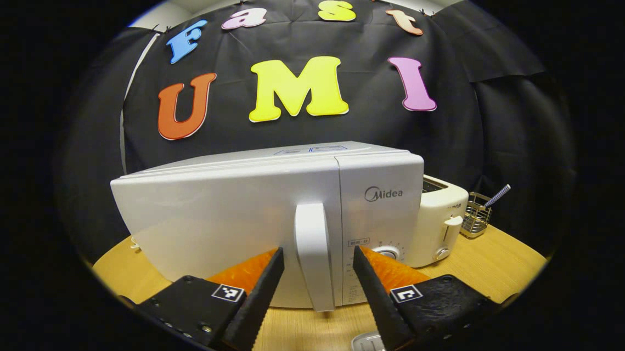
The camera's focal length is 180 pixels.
depth of point (441, 219):
18.5 cm
far object point (373, 118) vs point (315, 188):
point (373, 118)
direct distance point (260, 190)–point (377, 76):
65.3 cm
depth of point (363, 50):
50.7 cm
